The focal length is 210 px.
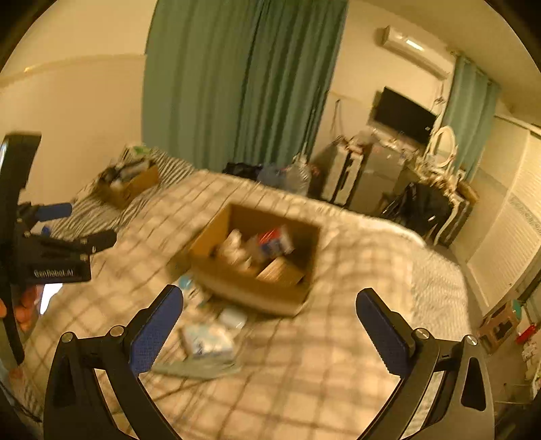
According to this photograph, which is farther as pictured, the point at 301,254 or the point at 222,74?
the point at 222,74

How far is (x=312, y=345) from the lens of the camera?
275 mm

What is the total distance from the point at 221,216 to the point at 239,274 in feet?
0.55

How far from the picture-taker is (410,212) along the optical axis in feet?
4.21

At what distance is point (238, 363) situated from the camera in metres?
0.26

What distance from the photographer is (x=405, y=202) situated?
4.303ft

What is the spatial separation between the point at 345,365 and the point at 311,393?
0.07 metres

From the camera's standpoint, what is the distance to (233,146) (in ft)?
7.86

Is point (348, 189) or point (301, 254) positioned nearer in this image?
point (301, 254)

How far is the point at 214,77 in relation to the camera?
4.364 ft

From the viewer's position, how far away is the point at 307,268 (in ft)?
1.41

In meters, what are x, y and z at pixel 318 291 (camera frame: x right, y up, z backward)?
(0.103, -0.139, -0.428)

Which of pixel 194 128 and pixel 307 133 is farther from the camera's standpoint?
pixel 307 133

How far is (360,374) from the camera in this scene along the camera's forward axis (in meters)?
0.21

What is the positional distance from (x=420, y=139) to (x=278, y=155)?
1758 millimetres

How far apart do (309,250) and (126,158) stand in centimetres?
67.8

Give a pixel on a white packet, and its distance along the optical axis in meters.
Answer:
(207, 339), 0.273 meters

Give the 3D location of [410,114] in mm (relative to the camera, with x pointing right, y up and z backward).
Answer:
(1552, 1248, -1677)
